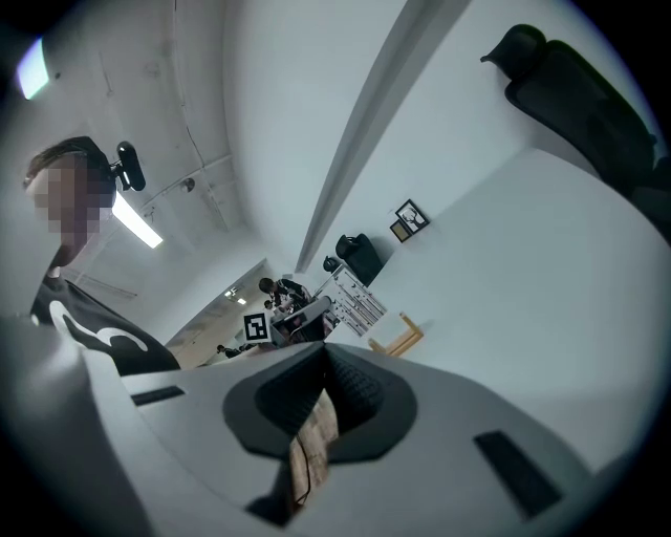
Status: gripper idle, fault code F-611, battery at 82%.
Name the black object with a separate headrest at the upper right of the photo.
An office chair
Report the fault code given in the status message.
F-611
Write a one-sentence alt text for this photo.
A tilted fisheye view from a gripper shows a white-walled room with black office chairs, framed pictures and a person wearing a headset.
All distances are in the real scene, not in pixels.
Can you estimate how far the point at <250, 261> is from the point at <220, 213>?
Measured point to point, the point at <220, 213> and the point at <250, 261> are 103.4 centimetres apart.
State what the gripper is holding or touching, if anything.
The gripper doesn't appear to be holding anything.
